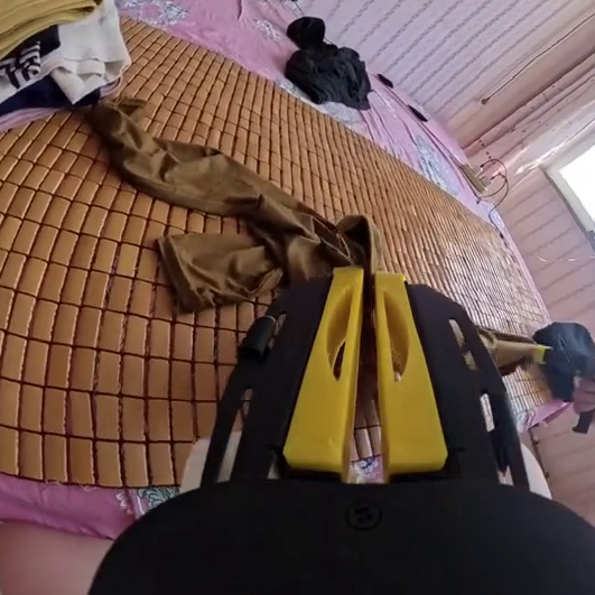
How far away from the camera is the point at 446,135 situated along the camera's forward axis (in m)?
1.744

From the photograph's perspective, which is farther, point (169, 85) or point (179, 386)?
point (169, 85)

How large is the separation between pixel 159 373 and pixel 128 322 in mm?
62

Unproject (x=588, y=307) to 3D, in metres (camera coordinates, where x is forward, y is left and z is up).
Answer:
(1.409, -1.790, -0.109)

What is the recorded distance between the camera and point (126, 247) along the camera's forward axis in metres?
0.352

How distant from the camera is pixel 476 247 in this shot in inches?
40.18

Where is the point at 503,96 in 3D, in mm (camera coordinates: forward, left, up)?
(1727, -1492, 1534)

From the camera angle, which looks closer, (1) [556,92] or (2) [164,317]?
(2) [164,317]

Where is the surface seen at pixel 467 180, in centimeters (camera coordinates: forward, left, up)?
(148.7, -92.1, 64.5)

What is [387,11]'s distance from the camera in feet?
4.389

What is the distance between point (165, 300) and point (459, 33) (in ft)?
7.504

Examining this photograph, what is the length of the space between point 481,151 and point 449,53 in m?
0.858

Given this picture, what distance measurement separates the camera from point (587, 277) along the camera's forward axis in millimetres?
1436

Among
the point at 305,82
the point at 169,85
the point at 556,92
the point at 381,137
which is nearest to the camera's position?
the point at 169,85

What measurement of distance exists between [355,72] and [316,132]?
2.009 feet

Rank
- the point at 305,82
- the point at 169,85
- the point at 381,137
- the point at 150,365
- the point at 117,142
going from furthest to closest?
the point at 381,137
the point at 305,82
the point at 169,85
the point at 117,142
the point at 150,365

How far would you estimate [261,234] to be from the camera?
1.510 feet

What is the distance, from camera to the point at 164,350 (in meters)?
0.331

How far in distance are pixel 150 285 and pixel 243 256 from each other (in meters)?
0.127

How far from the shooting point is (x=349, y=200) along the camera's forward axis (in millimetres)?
678

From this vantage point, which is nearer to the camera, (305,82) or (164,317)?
(164,317)

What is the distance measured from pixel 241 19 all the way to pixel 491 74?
184.8cm

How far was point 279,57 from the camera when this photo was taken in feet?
2.903
